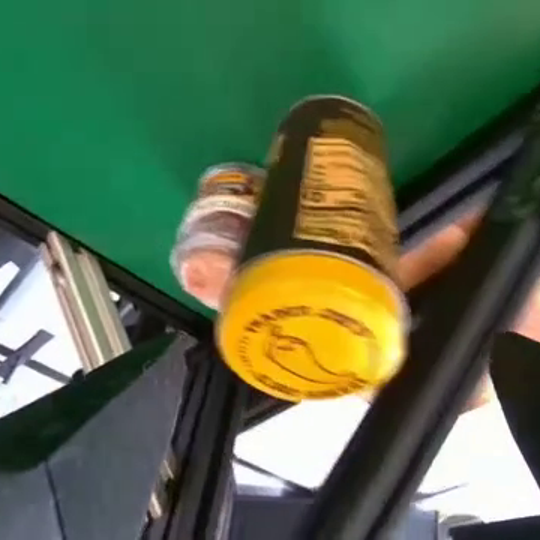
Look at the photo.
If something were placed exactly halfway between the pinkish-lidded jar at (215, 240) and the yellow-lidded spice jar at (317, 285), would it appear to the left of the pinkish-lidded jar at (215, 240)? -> no
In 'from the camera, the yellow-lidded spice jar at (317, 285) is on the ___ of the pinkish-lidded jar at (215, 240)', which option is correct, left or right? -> right
